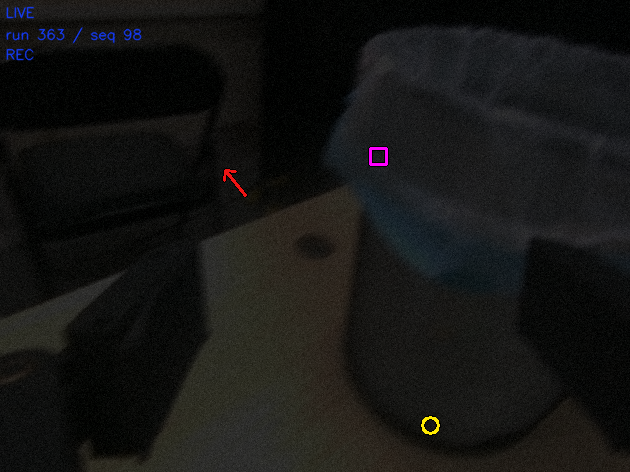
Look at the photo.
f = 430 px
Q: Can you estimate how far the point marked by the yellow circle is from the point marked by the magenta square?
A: 218 millimetres
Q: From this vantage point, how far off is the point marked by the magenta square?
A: 226 millimetres
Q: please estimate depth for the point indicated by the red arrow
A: 1912 millimetres
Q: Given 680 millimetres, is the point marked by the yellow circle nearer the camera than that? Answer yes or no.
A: yes
